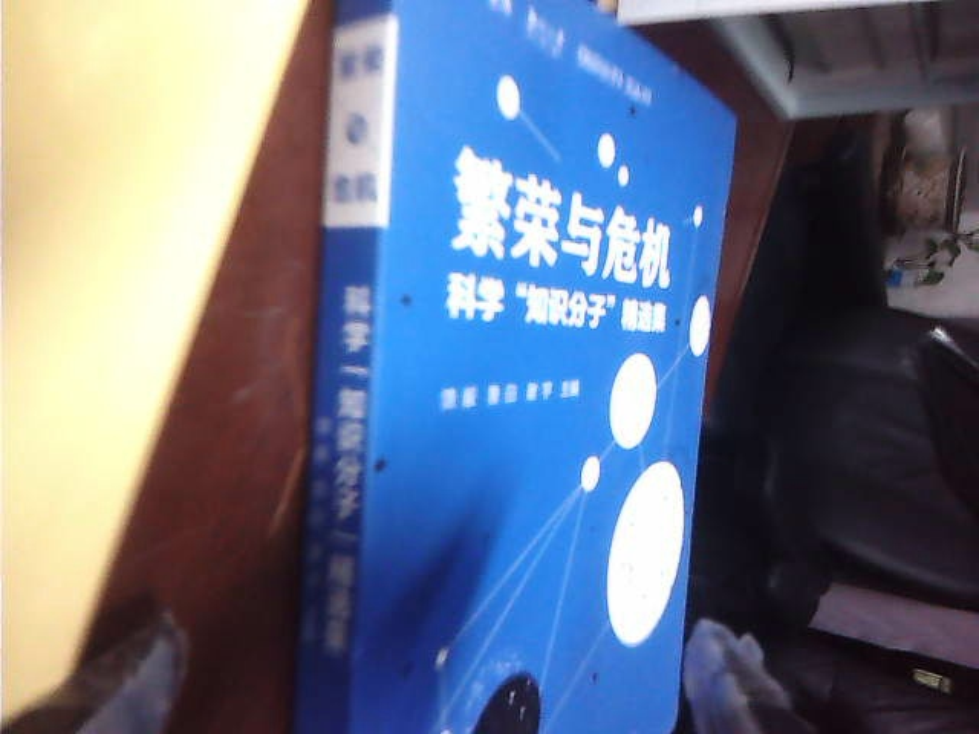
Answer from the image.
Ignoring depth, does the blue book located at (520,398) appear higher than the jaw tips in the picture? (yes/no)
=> Yes.
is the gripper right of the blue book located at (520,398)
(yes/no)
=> No.
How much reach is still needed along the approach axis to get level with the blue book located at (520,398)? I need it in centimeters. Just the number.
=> 6.5
